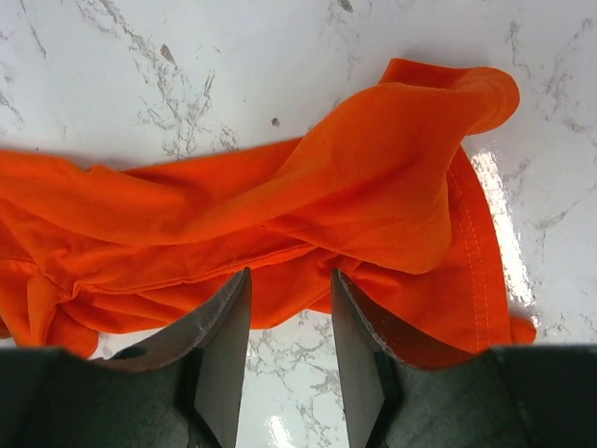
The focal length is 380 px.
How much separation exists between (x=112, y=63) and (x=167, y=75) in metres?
0.05

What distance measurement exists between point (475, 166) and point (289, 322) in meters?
0.17

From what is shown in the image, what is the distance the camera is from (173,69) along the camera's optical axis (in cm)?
26.6

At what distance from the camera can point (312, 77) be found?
23.4 centimetres

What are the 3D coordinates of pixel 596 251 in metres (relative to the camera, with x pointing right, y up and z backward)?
(0.163, -0.015, -0.206)

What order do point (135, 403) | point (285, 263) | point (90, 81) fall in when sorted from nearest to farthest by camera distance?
point (135, 403), point (285, 263), point (90, 81)

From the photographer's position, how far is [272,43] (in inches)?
9.36

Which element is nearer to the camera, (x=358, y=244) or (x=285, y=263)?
(x=358, y=244)

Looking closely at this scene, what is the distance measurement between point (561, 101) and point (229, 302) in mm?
198

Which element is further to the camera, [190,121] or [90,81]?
[90,81]

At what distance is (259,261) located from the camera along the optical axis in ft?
0.86

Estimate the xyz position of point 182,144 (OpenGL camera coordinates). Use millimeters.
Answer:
(-86, 59, -279)

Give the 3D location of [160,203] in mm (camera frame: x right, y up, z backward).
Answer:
(-99, 15, -269)

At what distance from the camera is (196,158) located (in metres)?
0.27

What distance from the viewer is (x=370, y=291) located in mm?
235

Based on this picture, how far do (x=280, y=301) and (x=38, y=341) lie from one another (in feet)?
0.74

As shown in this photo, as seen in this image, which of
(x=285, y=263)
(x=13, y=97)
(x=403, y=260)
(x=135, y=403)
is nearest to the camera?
(x=135, y=403)

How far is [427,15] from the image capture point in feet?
0.67

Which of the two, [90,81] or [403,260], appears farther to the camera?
[90,81]

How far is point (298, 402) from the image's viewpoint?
0.30 m

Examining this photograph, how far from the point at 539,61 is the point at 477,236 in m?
0.10

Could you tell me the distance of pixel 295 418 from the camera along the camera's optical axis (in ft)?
1.01

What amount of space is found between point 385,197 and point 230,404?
4.98 inches
